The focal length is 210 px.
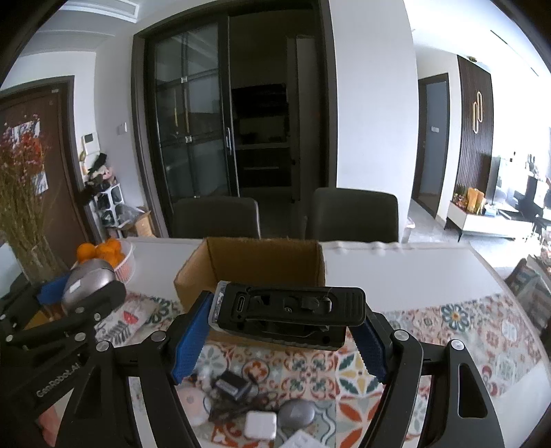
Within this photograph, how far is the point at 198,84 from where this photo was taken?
1207 millimetres

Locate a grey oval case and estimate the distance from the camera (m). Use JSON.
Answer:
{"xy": [295, 414], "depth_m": 0.225}

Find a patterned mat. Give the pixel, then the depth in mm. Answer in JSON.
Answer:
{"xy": [447, 327], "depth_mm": 335}

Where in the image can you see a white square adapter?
(260, 426)

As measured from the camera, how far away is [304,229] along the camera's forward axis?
186.7 cm

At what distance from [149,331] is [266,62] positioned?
10.440 ft

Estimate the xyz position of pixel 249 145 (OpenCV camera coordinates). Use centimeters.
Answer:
(-45.2, -141.1, 302.1)

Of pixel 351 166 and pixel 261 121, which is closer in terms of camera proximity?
pixel 351 166

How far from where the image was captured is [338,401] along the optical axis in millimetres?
255

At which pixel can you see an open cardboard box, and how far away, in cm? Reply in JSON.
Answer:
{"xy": [261, 265], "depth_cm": 43.5}

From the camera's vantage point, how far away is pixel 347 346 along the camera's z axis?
0.35 m

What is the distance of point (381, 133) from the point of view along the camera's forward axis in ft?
3.87

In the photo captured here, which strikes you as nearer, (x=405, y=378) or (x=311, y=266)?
(x=405, y=378)

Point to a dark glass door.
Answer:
(193, 131)

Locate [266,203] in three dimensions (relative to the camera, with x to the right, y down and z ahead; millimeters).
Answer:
(-164, -459, 2880)

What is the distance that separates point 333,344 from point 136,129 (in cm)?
193.8

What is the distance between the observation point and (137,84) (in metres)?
1.10

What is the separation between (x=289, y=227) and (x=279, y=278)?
181.8cm

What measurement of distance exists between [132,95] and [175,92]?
41.0cm

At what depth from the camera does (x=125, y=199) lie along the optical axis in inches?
63.67

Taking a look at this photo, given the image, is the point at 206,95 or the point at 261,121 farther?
the point at 261,121

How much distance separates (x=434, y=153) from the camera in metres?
2.52
